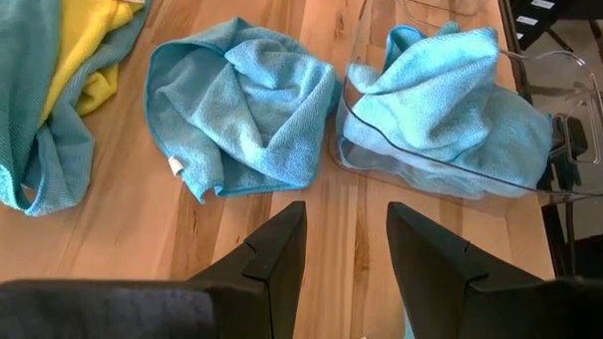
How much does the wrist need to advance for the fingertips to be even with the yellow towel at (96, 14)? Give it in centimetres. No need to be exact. 27 centimetres
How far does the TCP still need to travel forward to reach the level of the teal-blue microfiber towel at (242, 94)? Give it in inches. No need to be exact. 10 inches
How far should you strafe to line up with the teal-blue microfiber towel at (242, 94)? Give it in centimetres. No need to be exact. 10 centimetres to the left
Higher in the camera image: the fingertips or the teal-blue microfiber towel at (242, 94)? the teal-blue microfiber towel at (242, 94)
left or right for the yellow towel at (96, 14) left
